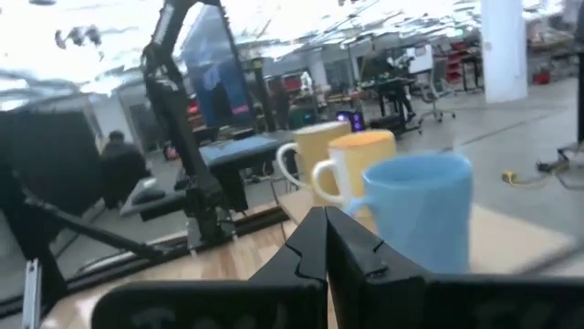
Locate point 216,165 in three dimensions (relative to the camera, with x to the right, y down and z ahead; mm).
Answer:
(-281, -1, 1096)

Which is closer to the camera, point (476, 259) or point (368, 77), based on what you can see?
point (476, 259)

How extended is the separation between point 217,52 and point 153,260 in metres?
0.723

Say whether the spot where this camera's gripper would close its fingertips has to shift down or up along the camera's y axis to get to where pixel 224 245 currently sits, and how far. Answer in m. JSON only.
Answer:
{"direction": "down", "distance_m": 0.179}

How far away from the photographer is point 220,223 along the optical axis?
77.3 centimetres

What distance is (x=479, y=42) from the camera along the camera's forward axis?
5.266 meters

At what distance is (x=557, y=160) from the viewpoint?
2.736 meters

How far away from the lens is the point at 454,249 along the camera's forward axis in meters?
0.235

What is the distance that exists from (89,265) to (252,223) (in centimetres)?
42.5

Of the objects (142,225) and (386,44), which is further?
(386,44)

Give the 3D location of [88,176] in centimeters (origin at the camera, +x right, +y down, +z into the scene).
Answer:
(-261.4, 13.6, 376.6)

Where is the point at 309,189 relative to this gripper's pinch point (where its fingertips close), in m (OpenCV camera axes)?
(0.021, 0.024, 0.434)

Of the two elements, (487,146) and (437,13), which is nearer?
(487,146)

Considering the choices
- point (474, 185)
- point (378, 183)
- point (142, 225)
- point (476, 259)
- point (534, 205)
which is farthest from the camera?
point (474, 185)

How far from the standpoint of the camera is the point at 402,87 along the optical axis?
480.4 cm

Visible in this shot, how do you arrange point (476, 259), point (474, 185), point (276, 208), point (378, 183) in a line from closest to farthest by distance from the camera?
point (378, 183), point (476, 259), point (276, 208), point (474, 185)

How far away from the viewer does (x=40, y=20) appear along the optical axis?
12.589ft

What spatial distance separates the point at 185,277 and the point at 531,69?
637.6 centimetres

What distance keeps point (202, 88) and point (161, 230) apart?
25.90 inches

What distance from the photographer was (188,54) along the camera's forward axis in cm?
136.3

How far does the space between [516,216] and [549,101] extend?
3.759 meters

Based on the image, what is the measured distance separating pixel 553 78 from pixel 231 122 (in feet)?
21.006

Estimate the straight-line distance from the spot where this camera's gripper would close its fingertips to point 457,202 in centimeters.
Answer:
16.1

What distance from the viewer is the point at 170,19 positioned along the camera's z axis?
61.4 centimetres

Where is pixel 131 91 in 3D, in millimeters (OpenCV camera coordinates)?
(-2301, -1063, 4208)

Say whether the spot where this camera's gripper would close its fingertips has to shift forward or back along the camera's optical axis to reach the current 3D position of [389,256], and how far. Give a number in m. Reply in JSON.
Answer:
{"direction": "back", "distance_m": 0.041}

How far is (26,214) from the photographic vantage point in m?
0.611
